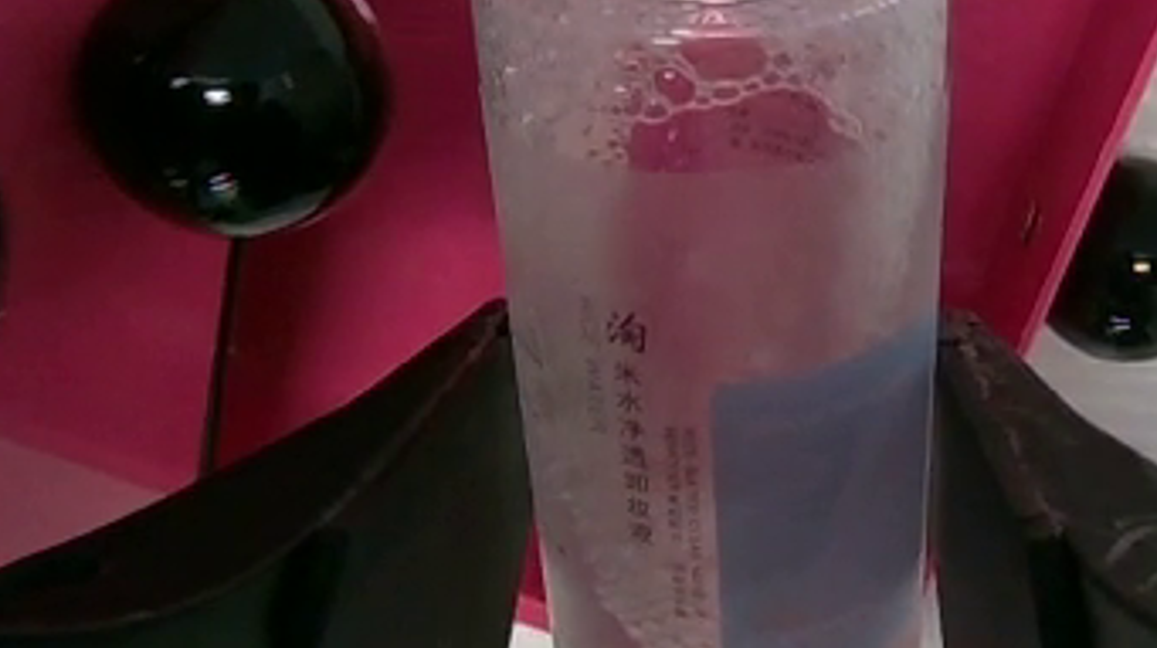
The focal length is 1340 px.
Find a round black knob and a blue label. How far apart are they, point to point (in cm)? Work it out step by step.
Round black knob: at (235, 89), depth: about 13.3 cm
Blue label: at (822, 452), depth: about 12.1 cm
Offset across the image: about 6.8 cm
Depth offset = 13.3 - 12.1 = 1.2 cm
Total distance = sqrt(offset across the image^2 + depth offset^2) = sqrt(6.8^2 + 1.2^2) = 6.9 cm
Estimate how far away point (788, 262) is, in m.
0.110
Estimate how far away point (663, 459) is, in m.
0.120
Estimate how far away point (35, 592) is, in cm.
6.9
